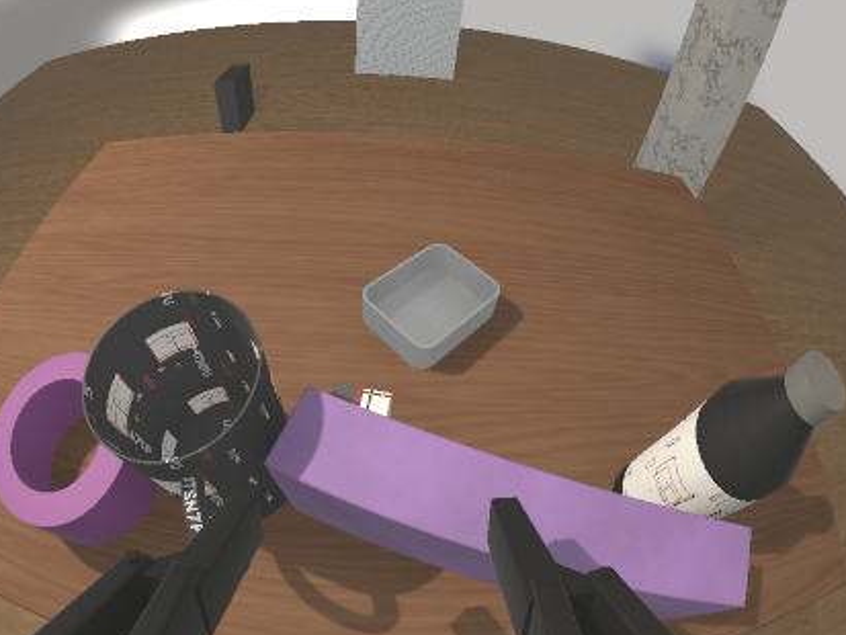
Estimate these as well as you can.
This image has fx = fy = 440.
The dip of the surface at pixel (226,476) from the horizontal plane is 90 degrees.
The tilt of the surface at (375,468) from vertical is 90 degrees.
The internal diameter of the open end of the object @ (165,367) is 0.082 metres.
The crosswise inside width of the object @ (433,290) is 0.064 metres.
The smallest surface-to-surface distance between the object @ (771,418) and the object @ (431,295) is 0.147 metres.
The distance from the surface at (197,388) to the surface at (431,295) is 0.185 metres.
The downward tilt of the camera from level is 52 degrees.
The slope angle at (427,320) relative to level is 0 degrees.
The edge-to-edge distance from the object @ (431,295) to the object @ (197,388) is 0.091 metres.
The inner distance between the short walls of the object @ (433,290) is 0.082 metres.
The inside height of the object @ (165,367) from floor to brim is 0.106 metres.
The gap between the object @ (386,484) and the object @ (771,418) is 0.008 metres.
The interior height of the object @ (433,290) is 0.025 metres.
